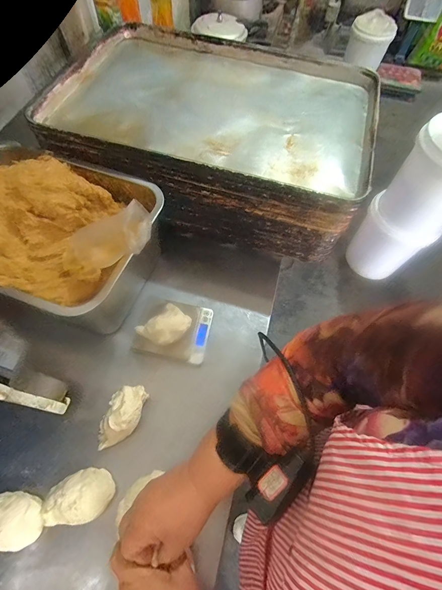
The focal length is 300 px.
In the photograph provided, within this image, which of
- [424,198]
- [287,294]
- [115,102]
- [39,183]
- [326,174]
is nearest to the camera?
[39,183]

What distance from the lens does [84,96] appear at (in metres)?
0.567

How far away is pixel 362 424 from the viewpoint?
0.221 metres

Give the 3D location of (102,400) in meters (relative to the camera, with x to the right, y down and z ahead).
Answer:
(-0.199, 0.178, 0.499)

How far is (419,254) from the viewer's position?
1.404 m

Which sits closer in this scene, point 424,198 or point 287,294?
point 424,198

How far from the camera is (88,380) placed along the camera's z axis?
55.1 cm

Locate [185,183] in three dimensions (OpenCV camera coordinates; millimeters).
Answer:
(-62, -194, 513)

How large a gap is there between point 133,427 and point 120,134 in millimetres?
495

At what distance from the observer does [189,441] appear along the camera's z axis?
0.462m

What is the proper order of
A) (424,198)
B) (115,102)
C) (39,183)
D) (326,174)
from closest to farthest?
1. (39,183)
2. (326,174)
3. (115,102)
4. (424,198)

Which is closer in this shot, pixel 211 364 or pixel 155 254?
pixel 211 364

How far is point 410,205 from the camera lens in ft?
3.952

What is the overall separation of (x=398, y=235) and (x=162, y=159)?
48.95 inches

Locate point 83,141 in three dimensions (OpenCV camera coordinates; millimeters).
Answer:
(-233, -260, 501)

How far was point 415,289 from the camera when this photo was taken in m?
1.556

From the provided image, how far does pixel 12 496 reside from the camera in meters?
0.391

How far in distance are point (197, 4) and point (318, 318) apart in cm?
191.1

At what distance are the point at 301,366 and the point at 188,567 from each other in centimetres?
27.1

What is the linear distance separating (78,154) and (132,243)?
0.291 metres

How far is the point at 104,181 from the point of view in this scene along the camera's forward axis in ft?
1.725

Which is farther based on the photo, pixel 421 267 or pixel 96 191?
pixel 421 267

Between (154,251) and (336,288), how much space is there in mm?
1229
